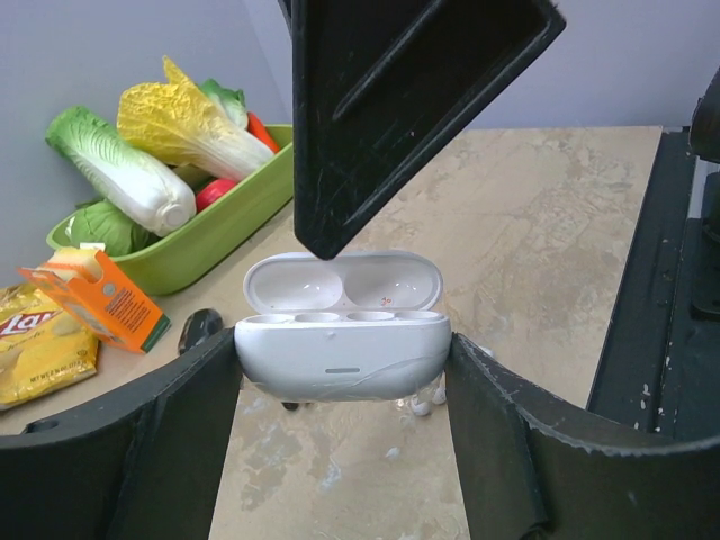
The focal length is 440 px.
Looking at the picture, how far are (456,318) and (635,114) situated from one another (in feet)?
1.418

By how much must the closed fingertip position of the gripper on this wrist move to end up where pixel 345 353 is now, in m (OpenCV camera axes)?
(0.002, -0.001, -0.021)

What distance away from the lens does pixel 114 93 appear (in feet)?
2.177

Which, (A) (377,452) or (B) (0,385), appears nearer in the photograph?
(A) (377,452)

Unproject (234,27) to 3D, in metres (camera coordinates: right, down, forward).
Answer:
(-0.246, -0.455, 0.804)

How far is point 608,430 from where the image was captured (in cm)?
7.3

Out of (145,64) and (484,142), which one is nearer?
(484,142)

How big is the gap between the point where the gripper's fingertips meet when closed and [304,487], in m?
0.203

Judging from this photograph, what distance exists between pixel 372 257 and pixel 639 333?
0.904 feet

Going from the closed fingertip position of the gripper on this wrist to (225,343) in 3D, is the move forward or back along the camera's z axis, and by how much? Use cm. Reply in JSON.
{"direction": "back", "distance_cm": 1.8}

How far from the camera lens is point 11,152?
577 mm

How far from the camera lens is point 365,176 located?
4.50 inches

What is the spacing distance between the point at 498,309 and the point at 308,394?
0.937 feet

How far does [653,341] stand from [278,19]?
0.800 meters

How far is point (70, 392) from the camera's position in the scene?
45.4cm

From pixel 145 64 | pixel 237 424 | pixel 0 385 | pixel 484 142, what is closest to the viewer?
pixel 237 424

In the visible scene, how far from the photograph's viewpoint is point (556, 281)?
15.37 inches

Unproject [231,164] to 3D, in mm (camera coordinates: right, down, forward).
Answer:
(-182, -145, 585)

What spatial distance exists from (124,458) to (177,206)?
18.03 inches

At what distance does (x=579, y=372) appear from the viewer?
316mm

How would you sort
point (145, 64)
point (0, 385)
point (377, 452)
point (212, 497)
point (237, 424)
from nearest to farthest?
point (212, 497), point (377, 452), point (237, 424), point (0, 385), point (145, 64)

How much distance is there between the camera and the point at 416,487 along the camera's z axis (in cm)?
28.4

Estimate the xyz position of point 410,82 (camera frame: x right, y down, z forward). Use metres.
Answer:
(0.011, -0.047, 0.108)

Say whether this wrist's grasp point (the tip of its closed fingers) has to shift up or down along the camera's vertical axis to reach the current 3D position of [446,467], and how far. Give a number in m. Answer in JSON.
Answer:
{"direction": "down", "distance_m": 0.104}

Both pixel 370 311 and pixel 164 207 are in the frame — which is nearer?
pixel 370 311

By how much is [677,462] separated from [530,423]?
36mm

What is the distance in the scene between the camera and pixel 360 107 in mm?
108
